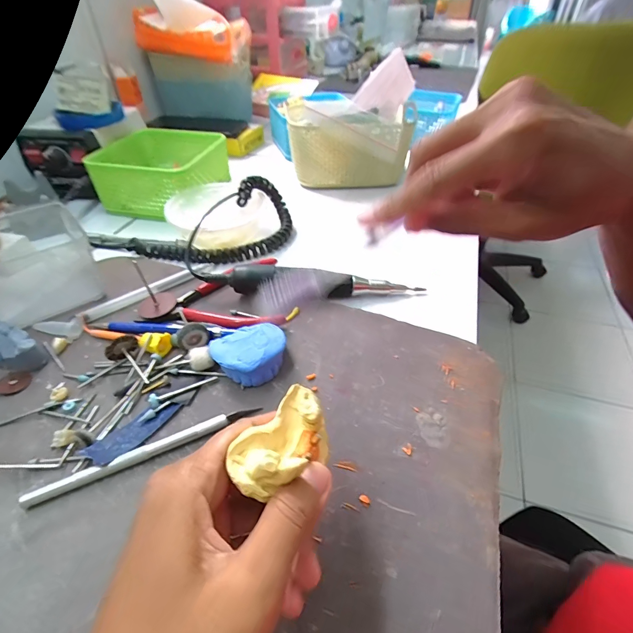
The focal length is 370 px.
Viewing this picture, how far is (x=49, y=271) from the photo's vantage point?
1.111ft

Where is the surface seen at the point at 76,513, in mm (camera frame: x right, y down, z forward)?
(-132, 108, 203)

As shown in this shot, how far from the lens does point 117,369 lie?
276 millimetres

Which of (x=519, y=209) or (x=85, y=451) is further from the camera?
(x=85, y=451)

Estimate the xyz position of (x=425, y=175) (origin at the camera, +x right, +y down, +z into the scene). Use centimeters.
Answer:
(5.5, -7.2, 18.8)

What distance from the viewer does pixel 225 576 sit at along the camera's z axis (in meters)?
0.12

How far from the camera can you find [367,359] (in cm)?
28.7

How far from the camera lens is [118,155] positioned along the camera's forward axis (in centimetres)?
44.7

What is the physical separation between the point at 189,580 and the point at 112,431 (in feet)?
0.48

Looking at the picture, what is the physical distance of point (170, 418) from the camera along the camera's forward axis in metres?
0.25

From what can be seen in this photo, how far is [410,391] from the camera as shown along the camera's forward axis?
26.3 centimetres

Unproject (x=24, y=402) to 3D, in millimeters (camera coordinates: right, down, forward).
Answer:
(-200, 59, 254)

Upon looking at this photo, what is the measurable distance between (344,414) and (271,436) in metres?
0.09

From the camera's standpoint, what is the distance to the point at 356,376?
27.5 cm

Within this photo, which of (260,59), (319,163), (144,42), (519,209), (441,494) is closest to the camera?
(519,209)

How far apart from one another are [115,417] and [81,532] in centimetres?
6.9

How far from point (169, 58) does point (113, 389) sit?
571 mm

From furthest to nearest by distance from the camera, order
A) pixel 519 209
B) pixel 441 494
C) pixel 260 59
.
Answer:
pixel 260 59 → pixel 441 494 → pixel 519 209

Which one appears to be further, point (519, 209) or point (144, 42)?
point (144, 42)

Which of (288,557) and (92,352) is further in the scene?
(92,352)

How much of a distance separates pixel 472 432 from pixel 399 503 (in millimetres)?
70

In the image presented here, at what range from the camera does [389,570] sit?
0.18 metres

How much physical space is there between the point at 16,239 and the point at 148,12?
42.6cm
